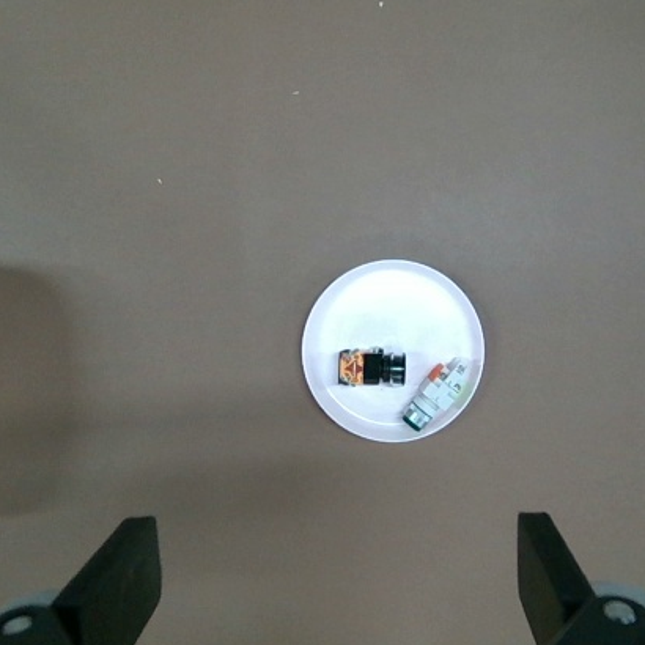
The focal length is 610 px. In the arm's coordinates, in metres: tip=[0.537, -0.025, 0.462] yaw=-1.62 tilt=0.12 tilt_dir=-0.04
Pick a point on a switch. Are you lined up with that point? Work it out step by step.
Switch: at (375, 372)
Where the gripper would land: (364, 368)
Error right in the picture ≈ 0.011 m
Error up in the picture ≈ -0.003 m
Picture right, in the arm's axes = (cos(yaw), sin(yaw)) = (cos(-1.62), sin(-1.62)) = (-0.049, -0.999)
Picture up, in the arm's axes = (-sin(yaw), cos(yaw)) = (0.999, -0.049)
Move = error right × picture right + error up × picture up = 0.011 × (-0.049, -0.999) + (-0.003) × (0.999, -0.049) = (-0.004, -0.011) m
Goal = tip + move = (0.537, -0.025) + (-0.004, -0.011) = (0.533, -0.036) m
Length of the move = √((-0.004)² + (-0.011)²) = 0.012 m
Lined up (within 0.02 m)? 0.012 < 0.02, so yes
